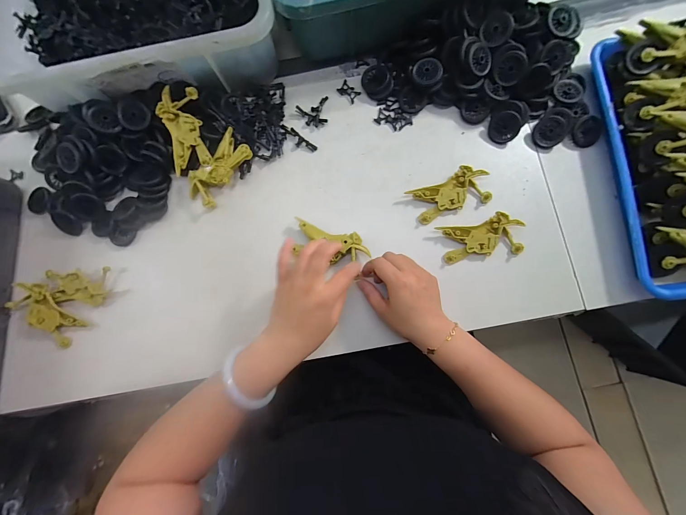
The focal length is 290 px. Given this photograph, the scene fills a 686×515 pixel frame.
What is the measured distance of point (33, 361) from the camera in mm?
382

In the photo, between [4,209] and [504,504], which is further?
[4,209]

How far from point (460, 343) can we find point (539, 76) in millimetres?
339

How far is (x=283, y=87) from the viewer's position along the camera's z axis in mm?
411

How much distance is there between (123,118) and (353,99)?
30.1 centimetres

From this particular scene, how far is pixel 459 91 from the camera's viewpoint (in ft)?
1.238

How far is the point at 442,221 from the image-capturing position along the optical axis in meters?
0.377

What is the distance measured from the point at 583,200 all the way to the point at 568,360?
0.994 meters

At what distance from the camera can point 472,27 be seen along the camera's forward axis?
14.05 inches

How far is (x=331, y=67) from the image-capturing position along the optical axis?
41.7 cm

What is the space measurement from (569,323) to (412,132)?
3.627 ft

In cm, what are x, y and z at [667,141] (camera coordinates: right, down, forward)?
(36.7, -13.1, 32.5)

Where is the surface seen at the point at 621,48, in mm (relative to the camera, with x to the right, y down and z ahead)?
(345, -258, 356)

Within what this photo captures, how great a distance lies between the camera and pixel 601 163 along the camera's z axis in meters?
0.372

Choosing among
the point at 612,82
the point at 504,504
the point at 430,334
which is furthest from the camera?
the point at 612,82

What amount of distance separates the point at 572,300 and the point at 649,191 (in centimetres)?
15.4

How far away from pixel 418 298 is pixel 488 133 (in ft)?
0.823

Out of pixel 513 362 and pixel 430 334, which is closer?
pixel 430 334

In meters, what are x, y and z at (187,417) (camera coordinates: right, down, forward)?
(-0.158, 0.163, 0.295)

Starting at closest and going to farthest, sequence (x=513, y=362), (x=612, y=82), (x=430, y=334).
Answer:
(x=430, y=334) < (x=612, y=82) < (x=513, y=362)

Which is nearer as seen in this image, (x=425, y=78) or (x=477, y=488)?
(x=477, y=488)

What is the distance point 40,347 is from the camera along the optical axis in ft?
1.261

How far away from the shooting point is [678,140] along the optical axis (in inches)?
12.63
